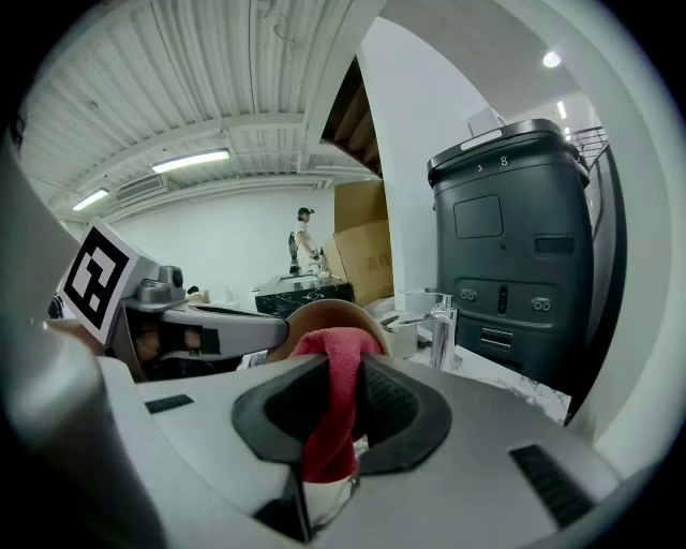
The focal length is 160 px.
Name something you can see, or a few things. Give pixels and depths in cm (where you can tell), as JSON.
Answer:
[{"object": "bowl", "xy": [318, 314]}, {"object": "red cloth", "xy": [332, 403], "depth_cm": 9.4}]

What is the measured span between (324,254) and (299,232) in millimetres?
1482

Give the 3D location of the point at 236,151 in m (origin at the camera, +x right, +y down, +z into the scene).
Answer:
(-1.797, -2.013, 1.993)

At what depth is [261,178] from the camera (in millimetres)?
2738

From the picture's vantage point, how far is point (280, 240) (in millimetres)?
3247

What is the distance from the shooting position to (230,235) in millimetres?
2921

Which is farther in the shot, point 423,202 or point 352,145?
point 352,145

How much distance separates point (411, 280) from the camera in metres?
0.777

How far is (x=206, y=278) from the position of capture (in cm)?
278.3

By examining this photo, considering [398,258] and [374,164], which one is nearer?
[398,258]

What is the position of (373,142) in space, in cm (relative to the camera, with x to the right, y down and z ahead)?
(40.3, -188.5, 192.8)

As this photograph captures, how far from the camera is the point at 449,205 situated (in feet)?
1.621

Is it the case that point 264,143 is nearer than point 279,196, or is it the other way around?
point 264,143

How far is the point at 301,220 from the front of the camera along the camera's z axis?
2.564m

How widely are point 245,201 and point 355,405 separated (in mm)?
3936

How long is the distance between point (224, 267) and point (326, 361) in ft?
12.342

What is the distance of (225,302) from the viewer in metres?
2.750

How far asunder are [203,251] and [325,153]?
3082mm
